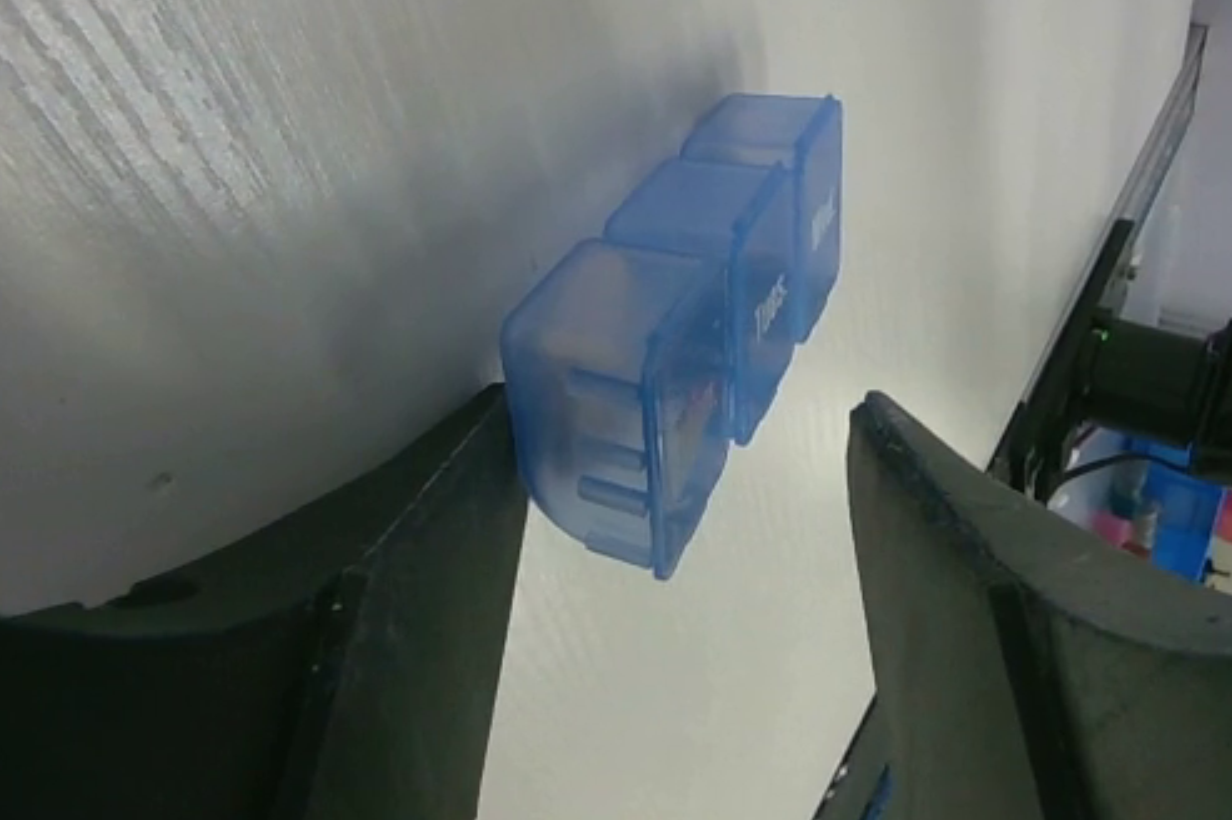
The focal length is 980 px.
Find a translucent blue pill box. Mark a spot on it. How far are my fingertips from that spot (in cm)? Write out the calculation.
Where the fingertips would meet: pixel (681, 417), depth ≈ 14.9 cm
Translucent blue pill box: pixel (703, 208), depth ≈ 14.1 cm
Forward = object depth − fingertip depth = 14.1 − 14.9 = -0.8 cm
Right of the fingertips ≈ 0.3 cm
Down from the fingertips ≈ -3.1 cm
Straight-line distance = √(forward² + right² + down²) = √((-0.8)² + 0.3² + (-3.1)²) = 3.2 cm
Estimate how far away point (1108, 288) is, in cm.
56.1
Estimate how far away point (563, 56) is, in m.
0.14
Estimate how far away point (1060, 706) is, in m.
0.07
